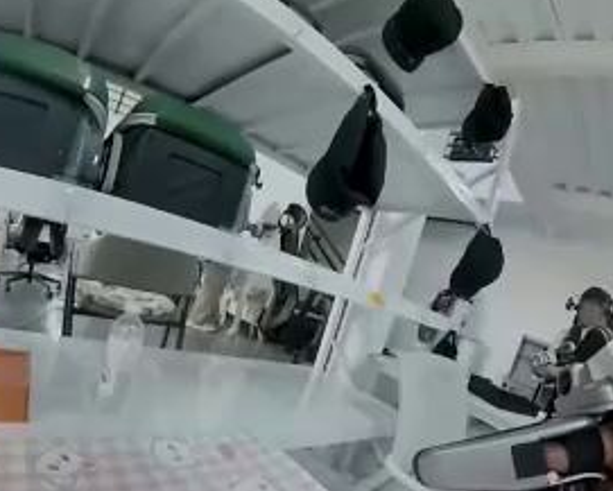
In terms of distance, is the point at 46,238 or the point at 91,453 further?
the point at 46,238

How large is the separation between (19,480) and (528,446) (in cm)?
55.1

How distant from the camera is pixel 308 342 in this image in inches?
78.75

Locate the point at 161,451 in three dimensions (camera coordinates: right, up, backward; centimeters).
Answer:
(-25.0, -33.3, -47.1)

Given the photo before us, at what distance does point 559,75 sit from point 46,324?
388.3 centimetres

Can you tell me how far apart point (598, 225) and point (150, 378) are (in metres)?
4.704

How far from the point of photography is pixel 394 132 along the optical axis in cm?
85.2

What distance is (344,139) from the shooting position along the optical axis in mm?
689

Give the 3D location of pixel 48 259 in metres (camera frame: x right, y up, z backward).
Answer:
(-2.399, 0.011, -2.799)

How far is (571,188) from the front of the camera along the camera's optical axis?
3297 mm

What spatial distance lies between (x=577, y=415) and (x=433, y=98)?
144.6 cm

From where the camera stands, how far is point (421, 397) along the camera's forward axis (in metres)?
0.975

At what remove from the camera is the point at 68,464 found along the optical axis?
35.7 cm

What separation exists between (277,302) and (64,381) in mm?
1514

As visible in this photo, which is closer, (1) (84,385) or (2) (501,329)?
(1) (84,385)

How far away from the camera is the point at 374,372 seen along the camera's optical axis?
64.19 inches

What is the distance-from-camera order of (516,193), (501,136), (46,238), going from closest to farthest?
(501,136), (46,238), (516,193)

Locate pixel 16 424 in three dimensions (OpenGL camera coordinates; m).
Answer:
(-0.475, -0.253, -0.395)

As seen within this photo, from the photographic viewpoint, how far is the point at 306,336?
2.008 metres

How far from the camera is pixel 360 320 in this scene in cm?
165.7

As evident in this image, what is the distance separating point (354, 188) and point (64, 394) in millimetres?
715

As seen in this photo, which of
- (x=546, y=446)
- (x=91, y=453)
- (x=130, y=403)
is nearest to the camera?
(x=546, y=446)
